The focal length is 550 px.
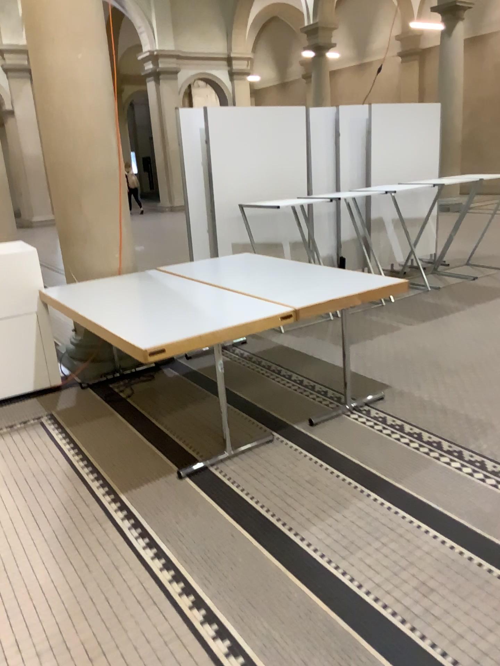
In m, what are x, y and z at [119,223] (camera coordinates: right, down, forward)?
(-0.93, -0.74, 3.96)

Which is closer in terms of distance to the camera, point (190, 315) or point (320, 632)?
point (320, 632)

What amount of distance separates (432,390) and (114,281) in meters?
2.20

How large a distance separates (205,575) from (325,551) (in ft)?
1.53

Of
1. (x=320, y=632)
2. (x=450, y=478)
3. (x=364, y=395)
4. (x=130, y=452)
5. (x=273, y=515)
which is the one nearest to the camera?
(x=320, y=632)

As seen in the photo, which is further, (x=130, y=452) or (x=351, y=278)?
(x=351, y=278)

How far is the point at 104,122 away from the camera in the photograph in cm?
376

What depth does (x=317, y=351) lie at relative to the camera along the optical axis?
4223 millimetres

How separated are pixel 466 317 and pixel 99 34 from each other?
366 centimetres

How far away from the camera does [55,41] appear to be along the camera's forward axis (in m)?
3.58

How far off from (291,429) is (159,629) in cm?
143

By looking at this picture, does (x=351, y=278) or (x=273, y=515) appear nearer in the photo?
(x=273, y=515)

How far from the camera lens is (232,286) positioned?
3324mm

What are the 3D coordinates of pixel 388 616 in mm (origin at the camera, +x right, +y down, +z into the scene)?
(455, 952, 1793)

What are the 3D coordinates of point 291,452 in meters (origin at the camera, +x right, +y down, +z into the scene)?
(0.22, 0.66, 2.85)

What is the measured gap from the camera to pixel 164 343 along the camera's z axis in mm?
2418

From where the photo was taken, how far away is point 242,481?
2631 millimetres

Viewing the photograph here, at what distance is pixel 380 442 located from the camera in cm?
290

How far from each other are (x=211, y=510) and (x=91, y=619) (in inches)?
27.0

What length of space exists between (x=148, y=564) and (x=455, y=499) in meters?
1.32

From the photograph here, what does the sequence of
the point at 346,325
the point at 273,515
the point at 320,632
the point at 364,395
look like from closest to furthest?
the point at 320,632
the point at 273,515
the point at 364,395
the point at 346,325

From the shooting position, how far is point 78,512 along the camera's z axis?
248 cm

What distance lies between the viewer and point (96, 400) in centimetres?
366
